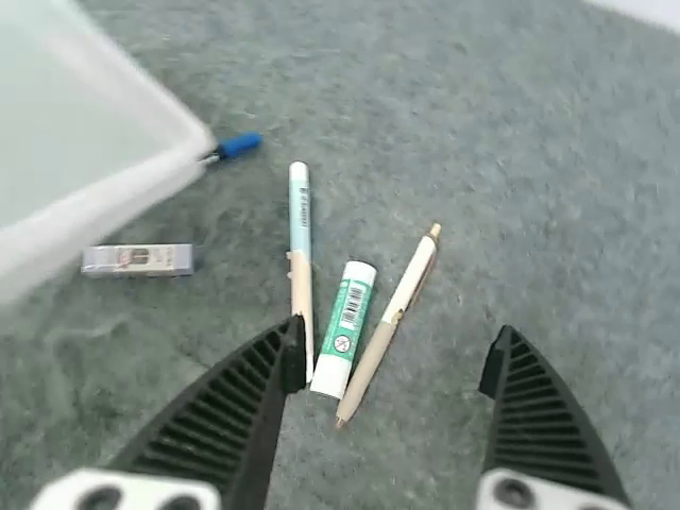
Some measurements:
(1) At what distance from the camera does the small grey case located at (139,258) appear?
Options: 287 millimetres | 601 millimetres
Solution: 287 millimetres
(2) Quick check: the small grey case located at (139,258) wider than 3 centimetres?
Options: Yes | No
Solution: No
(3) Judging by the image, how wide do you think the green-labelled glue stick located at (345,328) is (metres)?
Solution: 0.020 metres
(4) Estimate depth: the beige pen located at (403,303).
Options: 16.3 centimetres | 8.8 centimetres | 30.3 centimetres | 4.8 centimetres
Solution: 30.3 centimetres
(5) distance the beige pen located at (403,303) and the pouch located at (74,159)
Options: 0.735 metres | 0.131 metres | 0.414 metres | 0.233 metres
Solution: 0.233 metres
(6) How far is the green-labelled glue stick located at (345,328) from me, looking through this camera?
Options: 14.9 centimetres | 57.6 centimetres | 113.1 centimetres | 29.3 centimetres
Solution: 29.3 centimetres
